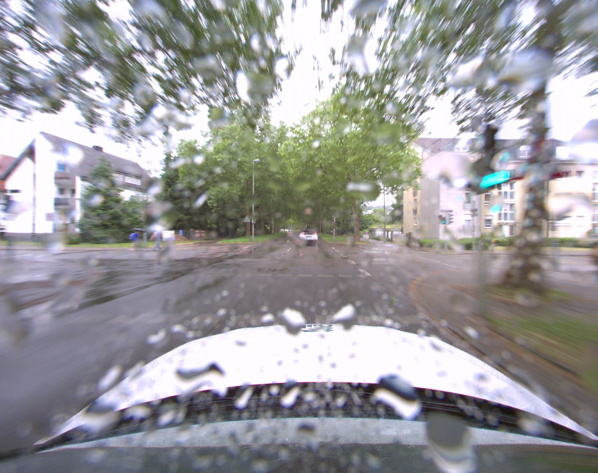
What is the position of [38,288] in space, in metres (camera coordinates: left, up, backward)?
(6.78, -1.32, -6.95)

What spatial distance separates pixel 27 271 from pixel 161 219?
26.9m

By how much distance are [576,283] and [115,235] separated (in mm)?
35490

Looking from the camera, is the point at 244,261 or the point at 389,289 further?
the point at 244,261

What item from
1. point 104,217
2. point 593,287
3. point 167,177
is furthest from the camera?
point 167,177

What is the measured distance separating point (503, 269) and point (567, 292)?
159cm

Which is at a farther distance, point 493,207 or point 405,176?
point 405,176

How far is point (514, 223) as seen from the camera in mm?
28992

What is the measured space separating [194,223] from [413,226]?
34691mm

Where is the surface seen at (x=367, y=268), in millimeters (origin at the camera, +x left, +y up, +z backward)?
(-2832, -1266, -10242)

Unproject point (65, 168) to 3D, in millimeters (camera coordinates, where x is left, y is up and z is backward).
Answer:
(27063, 7875, -30257)

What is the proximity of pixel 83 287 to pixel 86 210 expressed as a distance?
83.7 feet

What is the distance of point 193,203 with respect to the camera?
138ft

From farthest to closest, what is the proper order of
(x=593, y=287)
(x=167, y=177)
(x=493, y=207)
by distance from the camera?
(x=167, y=177)
(x=593, y=287)
(x=493, y=207)

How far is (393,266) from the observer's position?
10909 millimetres

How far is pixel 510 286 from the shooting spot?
222 inches

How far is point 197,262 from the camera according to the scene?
11.9m

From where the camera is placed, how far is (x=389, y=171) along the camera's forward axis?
20.7m

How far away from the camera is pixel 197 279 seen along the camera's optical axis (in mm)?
7992

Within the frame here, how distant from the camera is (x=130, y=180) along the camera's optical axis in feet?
118

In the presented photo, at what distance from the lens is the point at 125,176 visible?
35064mm

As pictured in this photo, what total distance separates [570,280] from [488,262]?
6.14 meters

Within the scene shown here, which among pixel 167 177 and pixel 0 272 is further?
pixel 167 177
